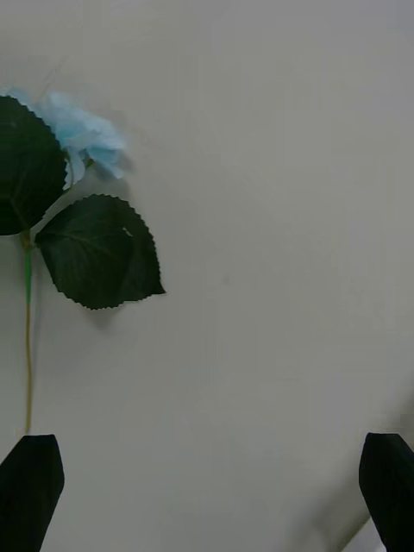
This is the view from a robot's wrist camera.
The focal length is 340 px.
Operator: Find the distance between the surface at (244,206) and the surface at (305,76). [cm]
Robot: Approximately 11.4 centimetres.
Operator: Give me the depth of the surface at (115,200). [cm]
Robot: Approximately 26.2 centimetres.
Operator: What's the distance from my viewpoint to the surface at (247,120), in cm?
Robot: Approximately 27.2 centimetres.
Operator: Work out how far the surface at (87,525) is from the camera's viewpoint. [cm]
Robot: Approximately 30.1 centimetres.
